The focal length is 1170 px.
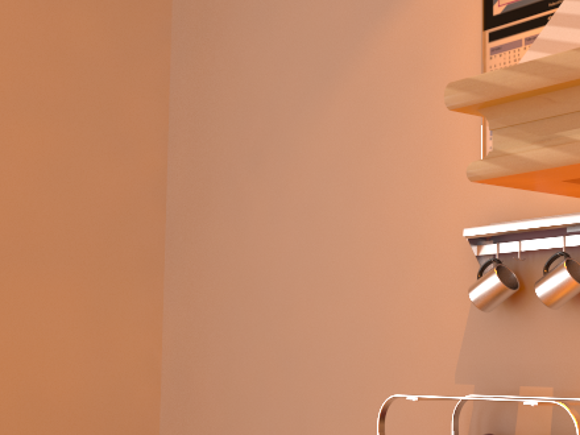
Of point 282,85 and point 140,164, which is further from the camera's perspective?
point 140,164

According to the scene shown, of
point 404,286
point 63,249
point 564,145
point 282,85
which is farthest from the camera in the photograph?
point 63,249

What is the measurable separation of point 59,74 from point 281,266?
3.00 feet

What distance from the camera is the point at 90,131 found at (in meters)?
3.44

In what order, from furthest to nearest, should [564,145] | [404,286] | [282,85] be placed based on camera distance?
[282,85] > [404,286] > [564,145]

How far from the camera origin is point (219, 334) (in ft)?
10.7

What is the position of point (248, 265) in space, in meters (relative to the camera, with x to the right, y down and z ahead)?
(-0.11, 0.13, 3.16)

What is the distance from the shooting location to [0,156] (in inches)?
129

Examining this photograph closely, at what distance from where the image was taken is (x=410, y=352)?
2.59 meters

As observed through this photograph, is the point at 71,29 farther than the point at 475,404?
Yes

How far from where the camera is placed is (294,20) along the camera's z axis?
309 cm

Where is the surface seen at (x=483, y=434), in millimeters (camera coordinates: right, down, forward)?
(398, 446, 2387)

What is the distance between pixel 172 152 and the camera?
356 centimetres

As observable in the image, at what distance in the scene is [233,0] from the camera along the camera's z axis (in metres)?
3.34

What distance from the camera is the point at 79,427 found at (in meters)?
3.33

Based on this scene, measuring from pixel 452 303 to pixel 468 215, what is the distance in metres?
0.19

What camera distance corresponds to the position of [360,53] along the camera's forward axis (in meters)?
2.84

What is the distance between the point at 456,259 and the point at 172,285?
4.02ft

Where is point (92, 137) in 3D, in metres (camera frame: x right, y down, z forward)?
(-0.58, -0.23, 3.44)

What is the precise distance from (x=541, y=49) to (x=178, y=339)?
2120mm

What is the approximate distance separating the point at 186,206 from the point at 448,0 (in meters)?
1.18

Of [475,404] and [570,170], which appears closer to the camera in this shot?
[570,170]

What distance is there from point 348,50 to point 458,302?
744 millimetres
